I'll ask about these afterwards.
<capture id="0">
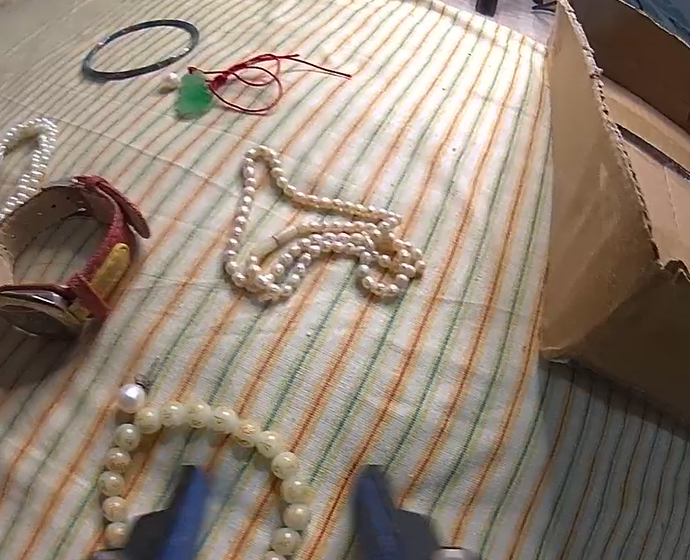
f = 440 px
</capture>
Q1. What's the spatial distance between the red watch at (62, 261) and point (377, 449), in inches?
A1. 5.1 inches.

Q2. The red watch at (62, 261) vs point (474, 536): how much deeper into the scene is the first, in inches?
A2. 1.3 inches.

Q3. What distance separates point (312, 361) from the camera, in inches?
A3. 5.1 inches.

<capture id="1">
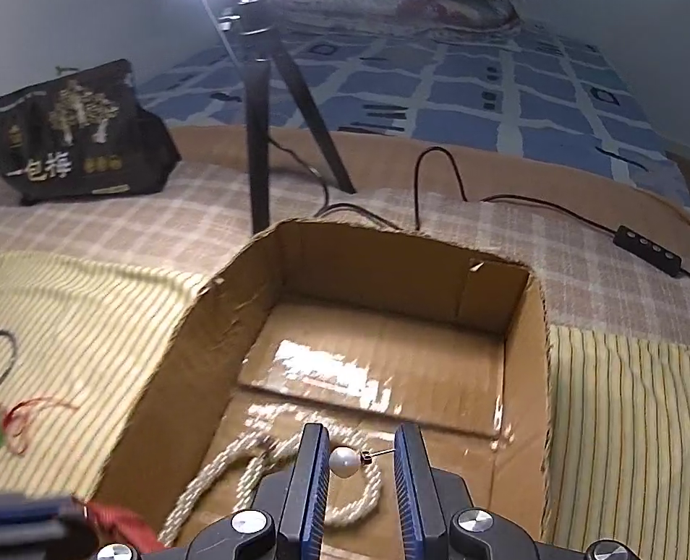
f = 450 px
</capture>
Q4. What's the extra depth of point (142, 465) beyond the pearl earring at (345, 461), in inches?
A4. 2.4 inches.

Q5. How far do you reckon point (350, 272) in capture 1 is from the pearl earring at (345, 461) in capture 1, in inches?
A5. 6.9 inches.

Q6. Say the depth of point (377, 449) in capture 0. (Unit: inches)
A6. 4.6 inches.

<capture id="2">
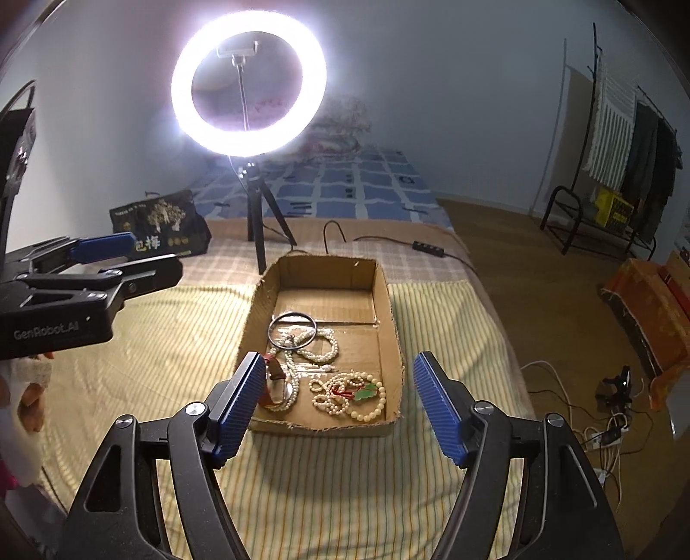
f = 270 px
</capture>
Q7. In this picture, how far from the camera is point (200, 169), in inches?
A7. 41.7 inches.

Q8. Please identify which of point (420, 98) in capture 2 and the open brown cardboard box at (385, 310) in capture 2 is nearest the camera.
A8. The open brown cardboard box at (385, 310) in capture 2.

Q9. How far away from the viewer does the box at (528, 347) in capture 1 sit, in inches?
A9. 8.6 inches.

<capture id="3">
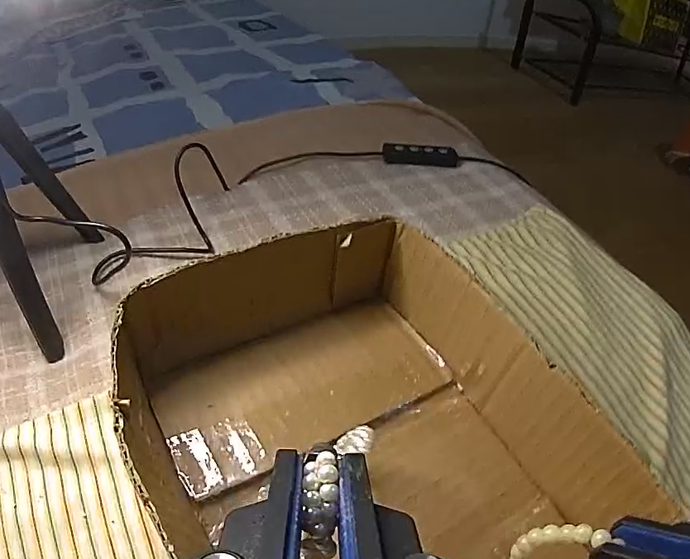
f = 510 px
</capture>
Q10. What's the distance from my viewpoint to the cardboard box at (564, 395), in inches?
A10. 8.5 inches.

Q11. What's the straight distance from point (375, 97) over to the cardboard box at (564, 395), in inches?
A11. 18.7 inches.

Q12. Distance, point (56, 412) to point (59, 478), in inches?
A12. 1.5 inches.

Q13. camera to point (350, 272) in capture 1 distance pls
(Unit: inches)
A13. 11.2 inches.

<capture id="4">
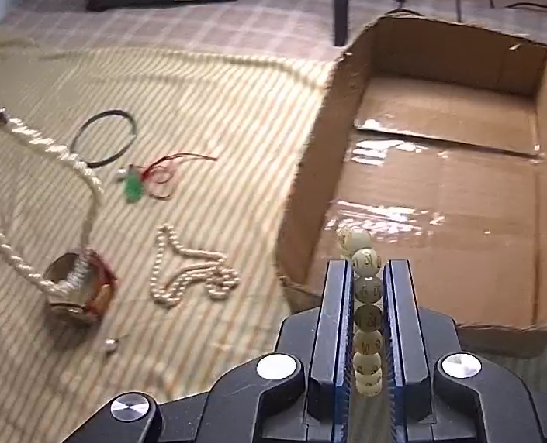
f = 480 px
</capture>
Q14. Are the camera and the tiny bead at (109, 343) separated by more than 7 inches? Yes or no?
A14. Yes.

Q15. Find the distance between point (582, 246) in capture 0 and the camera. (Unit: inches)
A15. 4.7 inches.

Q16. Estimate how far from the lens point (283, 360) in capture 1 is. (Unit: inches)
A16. 10.5 inches.

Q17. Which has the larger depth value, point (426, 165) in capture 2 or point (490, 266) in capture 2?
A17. Point (426, 165) in capture 2.

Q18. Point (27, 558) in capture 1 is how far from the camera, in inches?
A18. 3.7 inches.

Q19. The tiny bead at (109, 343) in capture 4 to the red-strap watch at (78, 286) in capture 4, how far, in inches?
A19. 2.2 inches.

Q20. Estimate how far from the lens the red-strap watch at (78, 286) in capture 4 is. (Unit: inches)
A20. 13.8 inches.

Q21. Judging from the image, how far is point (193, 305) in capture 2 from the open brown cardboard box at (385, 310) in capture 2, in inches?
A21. 12.5 inches.

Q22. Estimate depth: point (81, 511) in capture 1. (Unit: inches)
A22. 4.7 inches.

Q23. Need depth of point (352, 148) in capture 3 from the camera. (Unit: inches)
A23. 18.5 inches.

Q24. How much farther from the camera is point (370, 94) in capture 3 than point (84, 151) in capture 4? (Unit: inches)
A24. 6.8 inches.

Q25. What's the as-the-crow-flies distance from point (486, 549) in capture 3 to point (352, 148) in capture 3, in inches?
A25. 14.4 inches.

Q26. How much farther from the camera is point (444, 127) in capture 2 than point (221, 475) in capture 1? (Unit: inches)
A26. 45.5 inches.

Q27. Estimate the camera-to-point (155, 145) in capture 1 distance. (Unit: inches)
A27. 16.7 inches.

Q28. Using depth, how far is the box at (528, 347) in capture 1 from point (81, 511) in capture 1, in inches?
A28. 8.6 inches.

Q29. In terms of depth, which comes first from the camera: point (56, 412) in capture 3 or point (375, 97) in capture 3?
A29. Point (56, 412) in capture 3.

